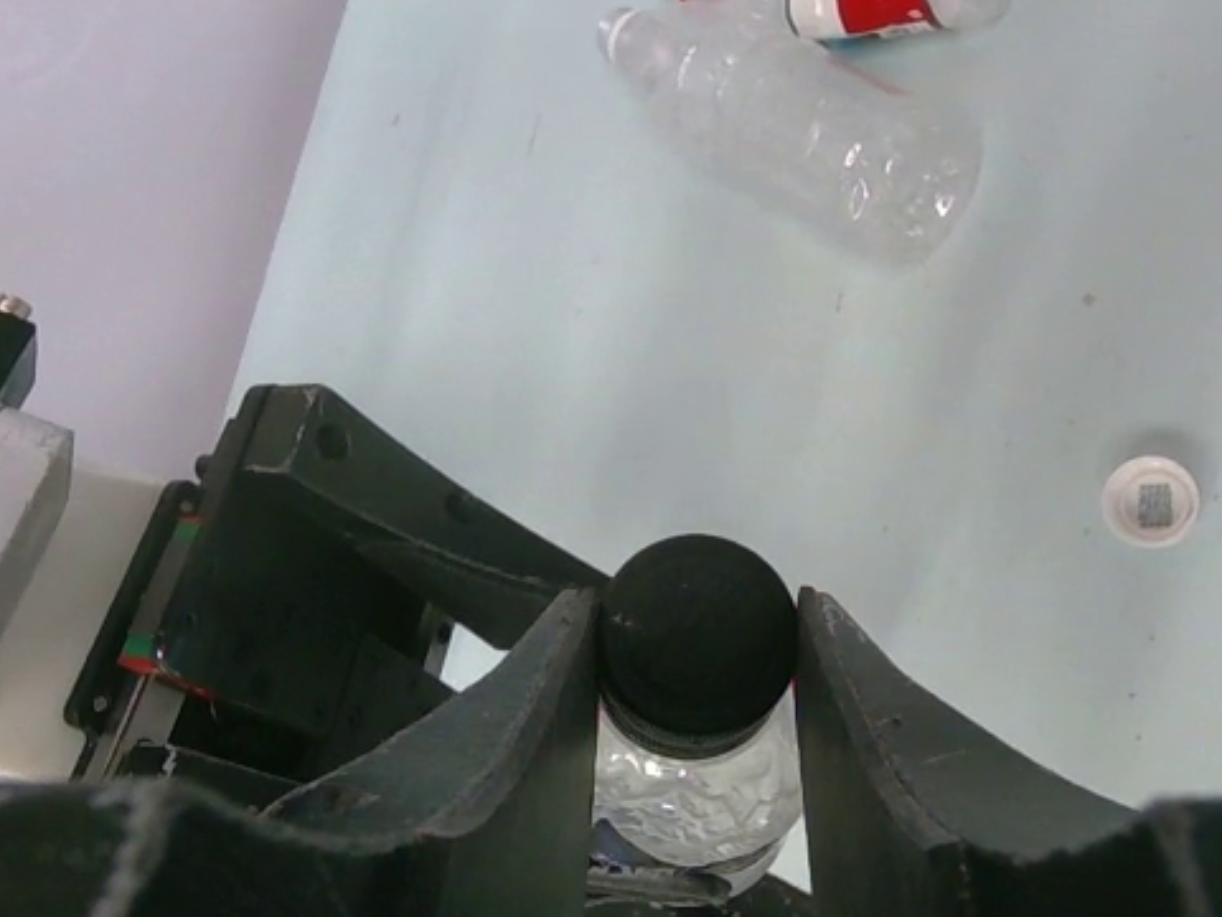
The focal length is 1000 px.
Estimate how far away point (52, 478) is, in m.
0.151
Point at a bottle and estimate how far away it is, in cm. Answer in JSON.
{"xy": [834, 146], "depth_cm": 44.1}
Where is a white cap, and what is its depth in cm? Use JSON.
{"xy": [1149, 499], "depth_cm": 33.9}
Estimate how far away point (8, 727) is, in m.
0.170
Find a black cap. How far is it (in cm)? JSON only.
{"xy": [699, 615], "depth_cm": 13.7}
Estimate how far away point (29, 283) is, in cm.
64.1
